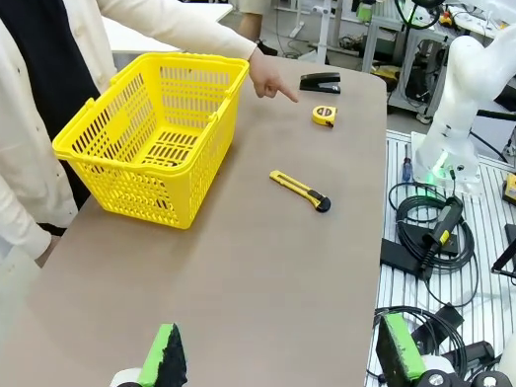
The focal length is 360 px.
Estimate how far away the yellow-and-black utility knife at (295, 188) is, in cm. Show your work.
True span ≈ 14.5 cm
Opposite edges: (270, 174), (330, 209)
Apparent span = √((330 − 270)² + (209 − 174)²) = 69 px
Distance from the camera = focal length × true span ÷ apparent span = 360 × 14.5 ÷ 69 = 75.7 cm
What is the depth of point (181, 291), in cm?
57.1
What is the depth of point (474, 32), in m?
1.740
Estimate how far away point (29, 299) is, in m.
0.535
